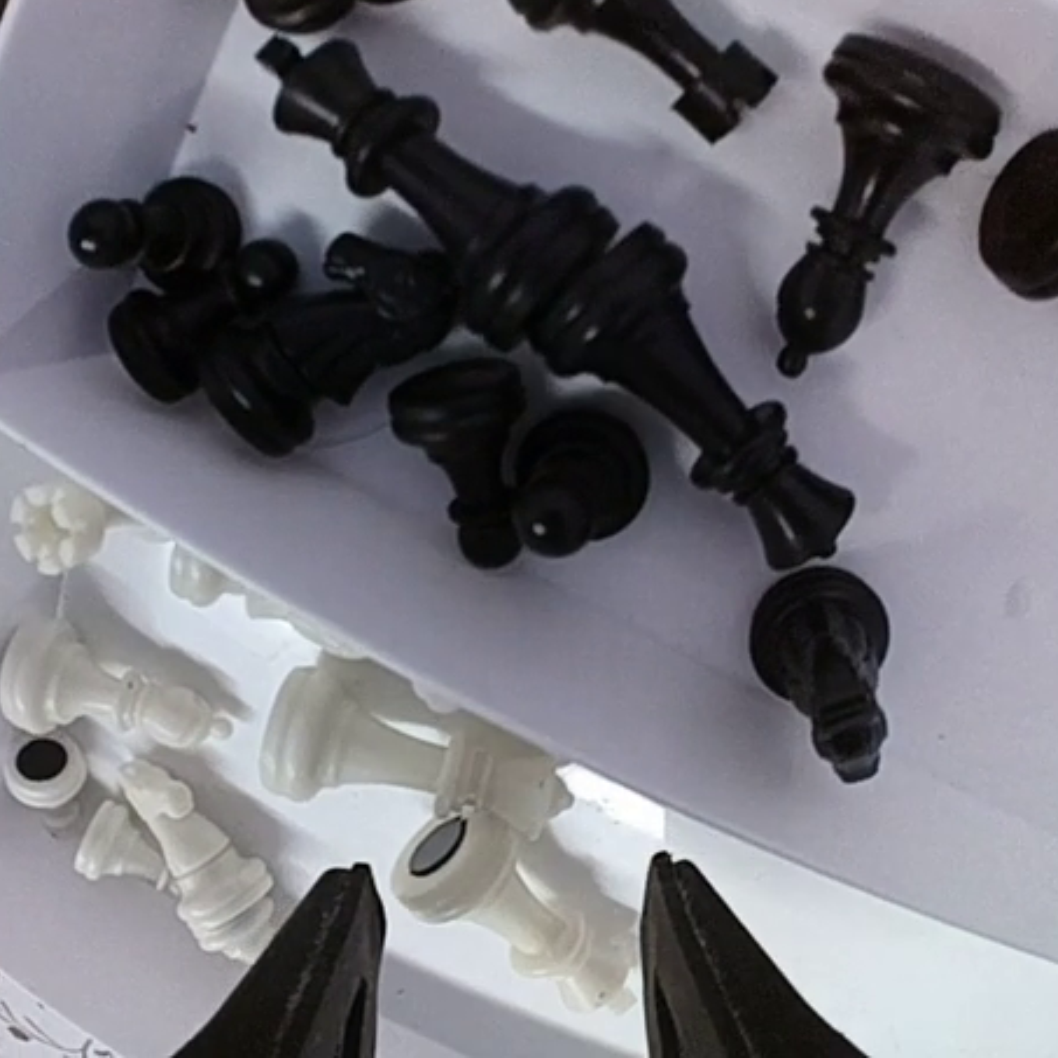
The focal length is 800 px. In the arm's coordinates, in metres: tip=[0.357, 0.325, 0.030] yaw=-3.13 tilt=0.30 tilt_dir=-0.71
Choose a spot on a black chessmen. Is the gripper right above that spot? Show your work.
Black chessmen: at (1056, 241)
Going straight down, the gripper lands at: (520, 862)
Offset right in the image ≈ 0.059 m
Offset up in the image ≈ 0.081 m
Image right, in the arm's axes = (cos(yaw), sin(yaw)) = (cos(-3.13), sin(-3.13)) = (-1.000, -0.012)
Image up, in the arm's axes = (-sin(yaw), cos(yaw)) = (0.012, -1.000)
Move = offset right * image right + offset up * image up = 0.059 * (-1.000, -0.012) + 0.081 * (0.012, -1.000) = (-0.058, -0.082) m
Target = tip + move = (0.357, 0.325) + (-0.058, -0.082) = (0.299, 0.243) m
Distance to move = sqrt((-0.058)^2 + (-0.082)^2) = 0.100 m
Lined up (within 0.02 m)? 0.100 >= 0.02, so no
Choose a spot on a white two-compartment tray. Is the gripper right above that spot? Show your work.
White two-compartment tray: at (1045, 538)
Going straight down, the gripper lands at: (520, 862)
Offset right in the image ≈ 0.067 m
Offset up in the image ≈ 0.045 m
Image right, in the arm's axes = (cos(yaw), sin(yaw)) = (cos(-3.13), sin(-3.13)) = (-1.000, -0.012)
Image up, in the arm's axes = (-sin(yaw), cos(yaw)) = (0.012, -1.000)
Move = offset right * image right + offset up * image up = 0.067 * (-1.000, -0.012) + 0.045 * (0.012, -1.000) = (-0.066, -0.046) m
Target = tip + move = (0.357, 0.325) + (-0.066, -0.046) = (0.291, 0.279) m
Distance to move = sqrt((-0.066)^2 + (-0.046)^2) = 0.080 m
Lined up (within 0.02 m)? 0.080 >= 0.02, so no
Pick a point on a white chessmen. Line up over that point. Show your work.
White chessmen: at (54, 683)
Going straight down, the gripper lands at: (520, 862)
Offset right in the image ≈ -0.071 m
Offset up in the image ≈ 0.021 m
Image right, in the arm's axes = (cos(yaw), sin(yaw)) = (cos(-3.13), sin(-3.13)) = (-1.000, -0.012)
Image up, in the arm's axes = (-sin(yaw), cos(yaw)) = (0.012, -1.000)
Move = offset right * image right + offset up * image up = -0.071 * (-1.000, -0.012) + 0.021 * (0.012, -1.000) = (0.071, -0.020) m
Target = tip + move = (0.357, 0.325) + (0.071, -0.020) = (0.428, 0.305) m
Distance to move = sqrt(0.071^2 + (-0.020)^2) = 0.074 m
Lined up before moving (within 0.02 m)? 0.074 >= 0.02, so no
